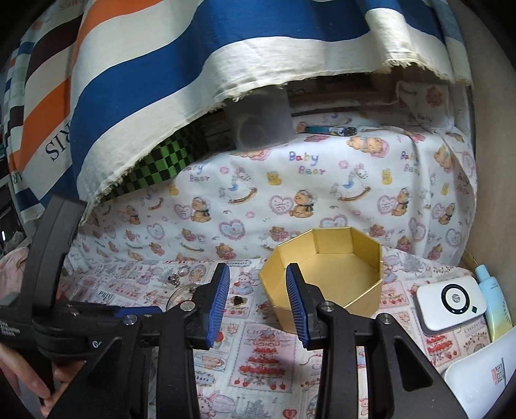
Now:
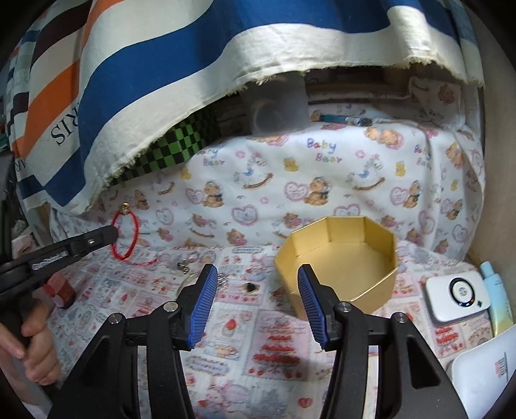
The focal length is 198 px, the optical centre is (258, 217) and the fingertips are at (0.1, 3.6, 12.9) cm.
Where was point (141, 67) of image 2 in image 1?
[127, 86]
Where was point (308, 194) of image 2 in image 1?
[293, 207]
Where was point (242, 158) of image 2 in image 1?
[226, 173]
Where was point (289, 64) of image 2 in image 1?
[266, 79]
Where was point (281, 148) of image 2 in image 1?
[264, 162]
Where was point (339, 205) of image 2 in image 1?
[325, 216]
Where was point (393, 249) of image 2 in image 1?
[379, 260]
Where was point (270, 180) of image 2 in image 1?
[254, 195]
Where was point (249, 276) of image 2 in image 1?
[236, 289]
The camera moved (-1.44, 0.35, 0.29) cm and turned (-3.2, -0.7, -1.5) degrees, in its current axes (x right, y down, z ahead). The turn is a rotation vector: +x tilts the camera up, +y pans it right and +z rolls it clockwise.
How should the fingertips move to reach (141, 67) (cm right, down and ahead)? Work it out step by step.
Match in image 1: (127, 86)
Lens distortion: too large to triangulate
Estimated depth: about 12.8 cm
Right of the camera: about -11.6 cm
Down from the camera: about -14.9 cm
Offset = (right, down, depth) - fingertips = (-11.6, -14.9, 12.8) - (0.1, 3.6, 12.9) = (-11.7, -18.5, -0.1) cm
Would the fingertips close on that exact spot? no
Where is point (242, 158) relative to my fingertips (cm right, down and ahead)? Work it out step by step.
Match in image 1: (226, 173)
Lens distortion: small
With the camera's turn undone = (226, 173) rotated by (3.2, 0.7, 1.5) degrees = (229, 161)
Shift in x = 229 - 242 = -13 px
Pixels from centre = 229 - 258 = -29 px
Depth = (focal length * move right - pixels from centre * move ahead) / shift = (198 * (-1.44) - (-29) * 0.29) / (-13) = (-285.12 - (-8.41)) / (-13) = -276.71 / (-13) = 21.3 cm
Right of the camera: about -1.8 cm
Down from the camera: about -6.6 cm
Offset = (right, down, depth) - fingertips = (-1.8, -6.6, 21.3) - (0.1, 3.6, 12.9) = (-1.9, -10.2, 8.4) cm
Would the fingertips close on that exact spot? no
